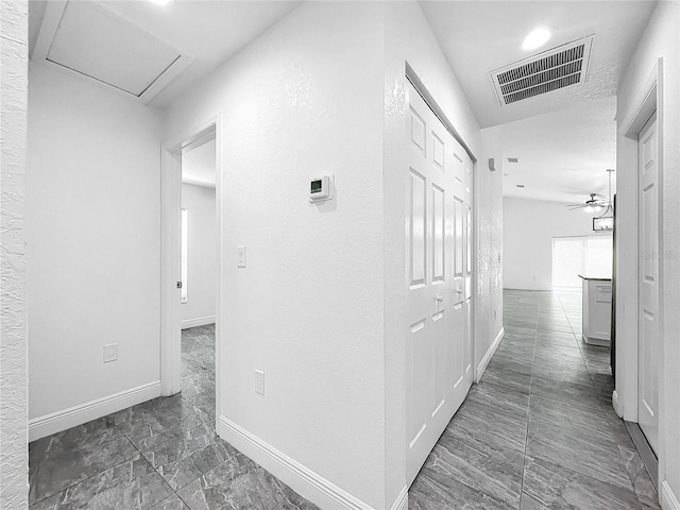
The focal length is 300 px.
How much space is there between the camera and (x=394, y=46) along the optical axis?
4.27 feet

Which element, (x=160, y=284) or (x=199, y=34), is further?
(x=160, y=284)

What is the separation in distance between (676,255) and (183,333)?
5402 millimetres

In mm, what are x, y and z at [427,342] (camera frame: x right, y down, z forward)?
(502, 502, 1734)

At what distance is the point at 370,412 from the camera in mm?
1267

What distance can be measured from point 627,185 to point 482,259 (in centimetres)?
120

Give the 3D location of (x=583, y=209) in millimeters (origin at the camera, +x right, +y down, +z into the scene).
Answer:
(7614, -1410, 9461)

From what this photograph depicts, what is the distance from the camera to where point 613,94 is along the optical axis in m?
2.38

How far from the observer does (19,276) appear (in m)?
0.49

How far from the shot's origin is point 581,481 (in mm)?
1589

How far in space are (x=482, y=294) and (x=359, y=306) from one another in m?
2.17

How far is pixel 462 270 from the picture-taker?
7.95 feet

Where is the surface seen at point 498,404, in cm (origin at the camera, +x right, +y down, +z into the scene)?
(127, 120, 243)

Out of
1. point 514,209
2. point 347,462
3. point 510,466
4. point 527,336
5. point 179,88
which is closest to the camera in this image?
point 347,462

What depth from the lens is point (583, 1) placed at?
1537mm

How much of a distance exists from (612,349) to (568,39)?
2680mm

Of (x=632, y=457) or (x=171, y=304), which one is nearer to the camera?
(x=632, y=457)

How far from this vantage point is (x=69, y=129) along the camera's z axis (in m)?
2.15

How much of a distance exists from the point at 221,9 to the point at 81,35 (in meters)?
0.89

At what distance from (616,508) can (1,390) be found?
7.50 feet

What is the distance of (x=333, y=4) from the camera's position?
1400 millimetres

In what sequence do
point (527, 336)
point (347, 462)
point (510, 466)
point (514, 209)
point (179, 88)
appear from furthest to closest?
point (514, 209) → point (527, 336) → point (179, 88) → point (510, 466) → point (347, 462)
